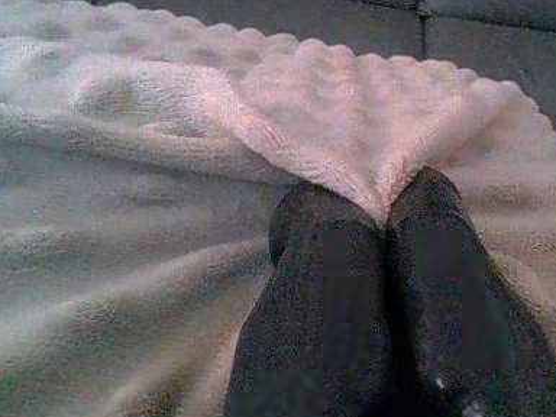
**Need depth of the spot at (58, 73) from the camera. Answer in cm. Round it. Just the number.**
13

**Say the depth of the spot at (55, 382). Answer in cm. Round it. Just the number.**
9

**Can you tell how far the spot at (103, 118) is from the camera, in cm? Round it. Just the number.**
12

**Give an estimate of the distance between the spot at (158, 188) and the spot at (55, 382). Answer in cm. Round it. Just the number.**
4

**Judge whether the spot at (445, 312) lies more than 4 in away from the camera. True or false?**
False

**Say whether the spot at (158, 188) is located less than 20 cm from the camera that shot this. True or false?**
True

